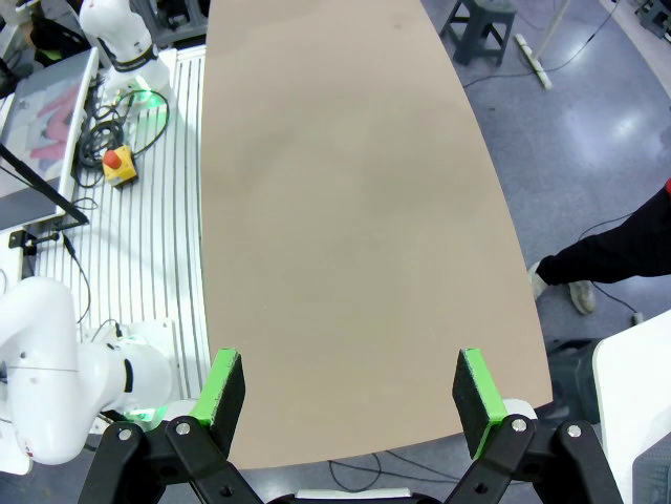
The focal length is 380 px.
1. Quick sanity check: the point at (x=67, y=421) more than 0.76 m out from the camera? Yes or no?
No.
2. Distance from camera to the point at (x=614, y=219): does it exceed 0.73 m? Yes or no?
Yes.
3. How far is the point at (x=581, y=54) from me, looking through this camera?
Around 2.13 m.
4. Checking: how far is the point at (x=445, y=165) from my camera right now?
Around 0.73 m.
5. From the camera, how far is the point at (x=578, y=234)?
Around 1.69 m.
